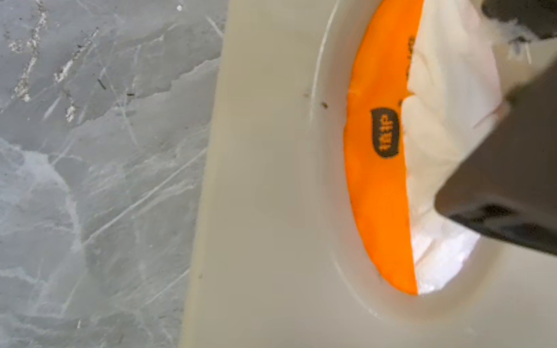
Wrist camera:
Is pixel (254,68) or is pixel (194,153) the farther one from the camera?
pixel (194,153)
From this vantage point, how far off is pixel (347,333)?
4.2 inches
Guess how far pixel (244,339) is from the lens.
4.5 inches
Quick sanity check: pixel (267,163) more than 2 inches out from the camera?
yes
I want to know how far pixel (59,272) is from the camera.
9.5 inches
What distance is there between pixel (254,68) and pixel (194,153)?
4.5 inches
